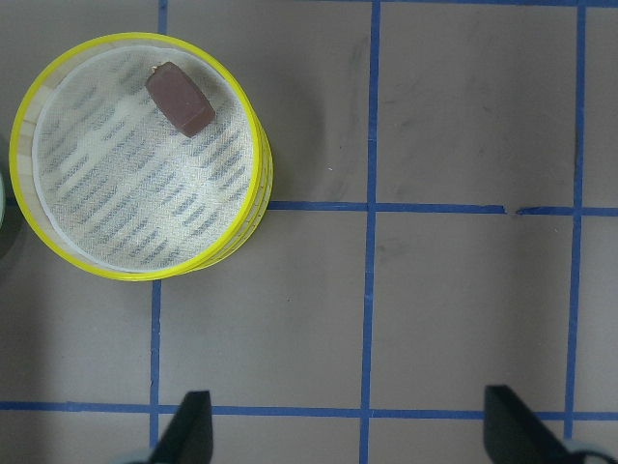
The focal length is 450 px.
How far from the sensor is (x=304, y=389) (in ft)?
1.685

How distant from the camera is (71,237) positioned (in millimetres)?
418

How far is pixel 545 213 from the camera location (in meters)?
0.509

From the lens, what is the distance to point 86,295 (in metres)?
0.511

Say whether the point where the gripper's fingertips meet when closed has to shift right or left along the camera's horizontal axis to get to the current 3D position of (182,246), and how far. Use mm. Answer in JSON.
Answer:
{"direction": "left", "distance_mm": 136}

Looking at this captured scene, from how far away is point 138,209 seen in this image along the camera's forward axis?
423 millimetres

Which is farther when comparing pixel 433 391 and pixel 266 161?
pixel 433 391

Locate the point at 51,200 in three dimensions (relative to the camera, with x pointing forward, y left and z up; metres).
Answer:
(0.419, 0.248, 0.027)

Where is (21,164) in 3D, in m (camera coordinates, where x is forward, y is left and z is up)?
(0.394, 0.260, 0.057)

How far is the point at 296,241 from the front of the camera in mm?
509

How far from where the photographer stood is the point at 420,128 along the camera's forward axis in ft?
1.659

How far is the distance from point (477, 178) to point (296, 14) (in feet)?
0.902

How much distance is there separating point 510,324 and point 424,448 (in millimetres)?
174

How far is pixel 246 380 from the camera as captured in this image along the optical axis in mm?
514

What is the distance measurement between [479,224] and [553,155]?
0.116 meters

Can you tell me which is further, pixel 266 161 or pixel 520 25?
pixel 520 25

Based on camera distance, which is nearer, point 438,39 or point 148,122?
point 148,122

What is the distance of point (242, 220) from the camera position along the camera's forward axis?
1.271 feet

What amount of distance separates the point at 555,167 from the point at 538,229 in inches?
2.87

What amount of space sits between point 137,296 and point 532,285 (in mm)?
453

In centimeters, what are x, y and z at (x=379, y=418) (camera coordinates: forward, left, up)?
(51.5, -7.4, -21.8)

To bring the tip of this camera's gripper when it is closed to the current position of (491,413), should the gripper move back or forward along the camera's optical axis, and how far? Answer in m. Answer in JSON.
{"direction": "back", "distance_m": 0.020}

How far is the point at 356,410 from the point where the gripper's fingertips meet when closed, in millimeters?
387

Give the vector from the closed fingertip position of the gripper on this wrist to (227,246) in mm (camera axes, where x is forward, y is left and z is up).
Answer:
(249, 91, 44)
